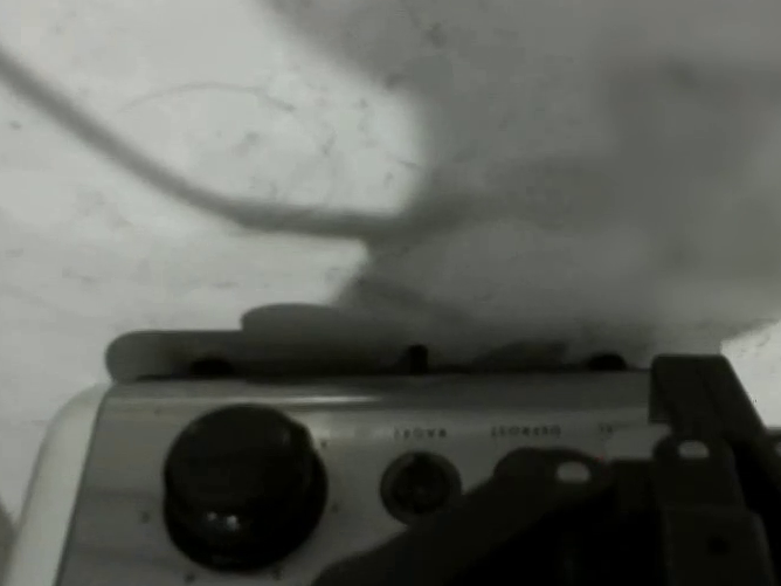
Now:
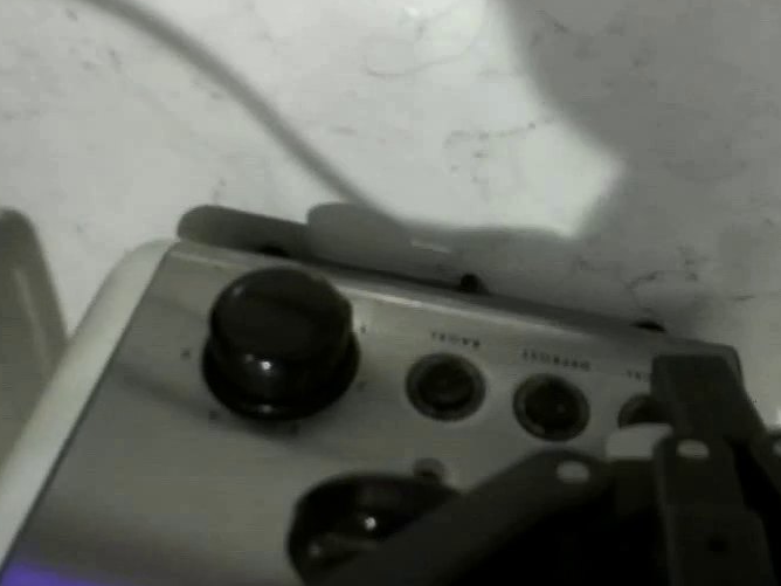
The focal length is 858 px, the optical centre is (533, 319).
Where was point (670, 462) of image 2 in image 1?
on the gripper
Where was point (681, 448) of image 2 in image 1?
on the gripper
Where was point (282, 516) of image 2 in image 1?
out of view
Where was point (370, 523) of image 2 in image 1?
out of view
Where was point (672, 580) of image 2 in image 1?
on the gripper
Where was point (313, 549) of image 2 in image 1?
out of view
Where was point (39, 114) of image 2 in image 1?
out of view
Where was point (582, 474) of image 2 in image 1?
on the gripper
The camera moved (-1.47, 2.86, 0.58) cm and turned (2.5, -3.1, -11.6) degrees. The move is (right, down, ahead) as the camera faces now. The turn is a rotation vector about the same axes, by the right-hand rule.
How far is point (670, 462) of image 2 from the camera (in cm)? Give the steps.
Match in image 1: it moves with the camera, so can't triangulate
Estimated depth ≈ 12.4 cm
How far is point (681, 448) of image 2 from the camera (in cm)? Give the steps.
Match in image 1: it moves with the camera, so can't triangulate
Estimated depth ≈ 12.7 cm
